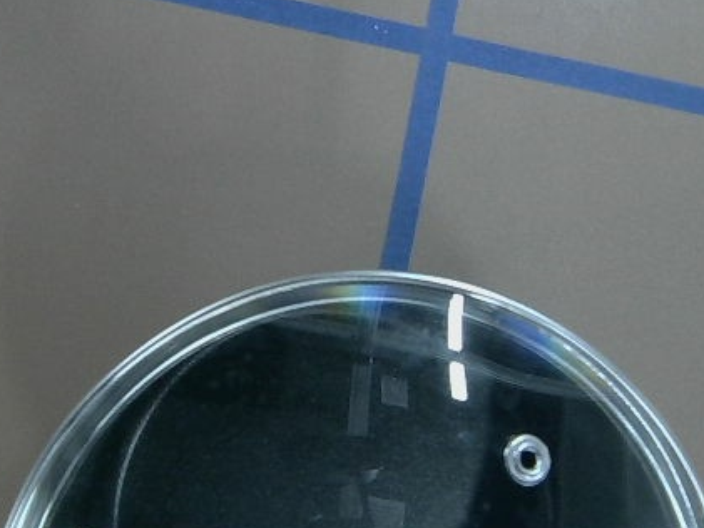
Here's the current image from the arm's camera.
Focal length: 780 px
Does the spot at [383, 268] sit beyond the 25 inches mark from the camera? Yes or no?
no
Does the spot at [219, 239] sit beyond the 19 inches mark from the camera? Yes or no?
no
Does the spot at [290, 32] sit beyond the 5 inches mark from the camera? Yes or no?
yes
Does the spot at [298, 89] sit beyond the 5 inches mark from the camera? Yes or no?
yes
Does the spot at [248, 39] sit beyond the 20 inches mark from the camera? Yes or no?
no
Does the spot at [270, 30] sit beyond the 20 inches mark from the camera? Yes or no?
no
